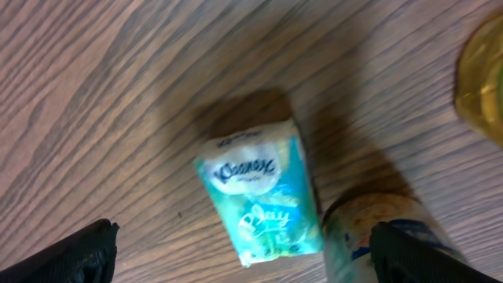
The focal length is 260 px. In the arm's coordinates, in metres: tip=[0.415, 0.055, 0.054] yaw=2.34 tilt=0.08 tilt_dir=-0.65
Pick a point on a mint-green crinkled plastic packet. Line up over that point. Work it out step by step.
Mint-green crinkled plastic packet: pixel (250, 162)
Going straight down, the gripper lands at: (254, 183)
Error right in the image ~ -0.002 m
Error up in the image ~ 0.011 m
Image right, in the arm's axes = (cos(yaw), sin(yaw)) = (cos(2.34), sin(2.34)) = (-0.696, 0.718)
Image up, in the arm's axes = (-sin(yaw), cos(yaw)) = (-0.718, -0.696)
Move = error right * image right + error up * image up = -0.002 * (-0.696, 0.718) + 0.011 * (-0.718, -0.696) = (-0.007, -0.009) m
New position = tip + move = (0.415, 0.055) + (-0.007, -0.009) = (0.408, 0.046) m
Length of the move = sqrt((-0.007)**2 + (-0.009)**2) = 0.011 m
Lined up already (within 0.02 m)? 0.011 < 0.02, so yes
